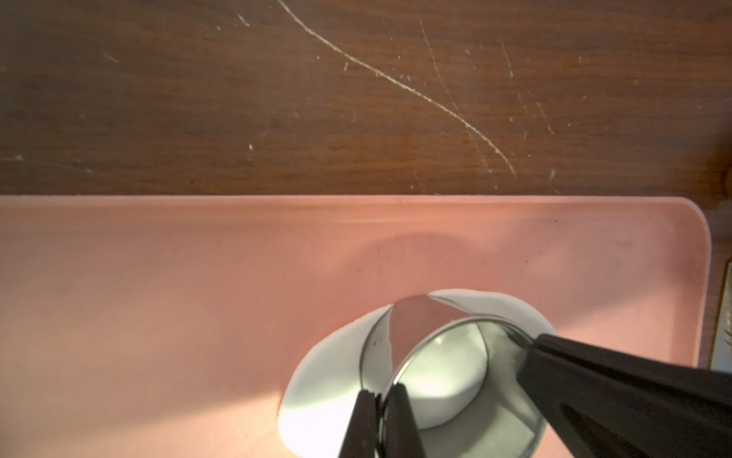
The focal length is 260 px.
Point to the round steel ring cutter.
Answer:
[511, 416]

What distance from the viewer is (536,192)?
13.6 cm

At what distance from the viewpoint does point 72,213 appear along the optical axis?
8.7 centimetres

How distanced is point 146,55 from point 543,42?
0.568 ft

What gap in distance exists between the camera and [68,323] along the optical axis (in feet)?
0.295

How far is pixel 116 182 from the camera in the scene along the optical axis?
3.57 inches

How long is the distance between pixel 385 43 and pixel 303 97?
0.042 meters

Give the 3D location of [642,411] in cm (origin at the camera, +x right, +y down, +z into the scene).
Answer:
(8.1, 4.5, 7.4)

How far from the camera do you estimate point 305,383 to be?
111 millimetres

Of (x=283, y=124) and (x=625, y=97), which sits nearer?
(x=283, y=124)

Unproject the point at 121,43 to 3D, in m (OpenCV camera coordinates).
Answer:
(-0.084, -0.064, 0.088)

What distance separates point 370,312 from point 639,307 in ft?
0.573

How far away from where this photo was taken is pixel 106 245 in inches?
3.57

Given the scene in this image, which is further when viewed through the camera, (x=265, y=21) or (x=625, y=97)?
(x=625, y=97)

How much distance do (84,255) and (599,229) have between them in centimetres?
24.0

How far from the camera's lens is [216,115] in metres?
0.097

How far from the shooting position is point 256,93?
0.326 ft

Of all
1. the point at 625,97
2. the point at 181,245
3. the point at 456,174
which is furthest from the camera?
the point at 625,97
